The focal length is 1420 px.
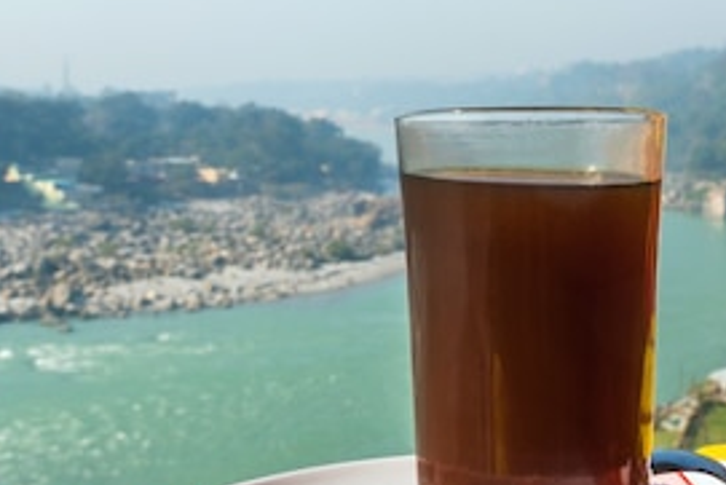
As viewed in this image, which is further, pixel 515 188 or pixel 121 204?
pixel 121 204

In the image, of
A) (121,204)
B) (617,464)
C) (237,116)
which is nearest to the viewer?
(617,464)

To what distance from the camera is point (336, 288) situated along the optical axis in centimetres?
2753

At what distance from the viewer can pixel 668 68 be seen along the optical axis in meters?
38.7

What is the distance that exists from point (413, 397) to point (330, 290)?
88.1 ft

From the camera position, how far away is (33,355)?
22683mm

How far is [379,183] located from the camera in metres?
41.3

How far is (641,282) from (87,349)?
895 inches

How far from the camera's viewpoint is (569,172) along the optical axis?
407mm

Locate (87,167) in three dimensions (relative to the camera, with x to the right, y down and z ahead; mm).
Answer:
(-6665, -1839, 35213)

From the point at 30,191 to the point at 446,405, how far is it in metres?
34.4

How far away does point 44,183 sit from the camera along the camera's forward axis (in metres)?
34.6

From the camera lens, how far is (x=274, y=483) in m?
0.47

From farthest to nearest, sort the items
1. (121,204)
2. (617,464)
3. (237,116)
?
(237,116) → (121,204) → (617,464)

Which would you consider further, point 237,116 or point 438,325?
point 237,116

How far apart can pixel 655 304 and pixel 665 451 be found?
0.10 meters

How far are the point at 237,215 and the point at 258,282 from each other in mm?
7130

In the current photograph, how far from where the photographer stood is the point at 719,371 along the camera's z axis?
19254mm

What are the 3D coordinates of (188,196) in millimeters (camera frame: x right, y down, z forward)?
(-4333, -1154, 36126)

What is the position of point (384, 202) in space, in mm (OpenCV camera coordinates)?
(578, -1058, 37374)

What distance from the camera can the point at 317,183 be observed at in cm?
3887

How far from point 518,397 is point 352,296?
26.4 m
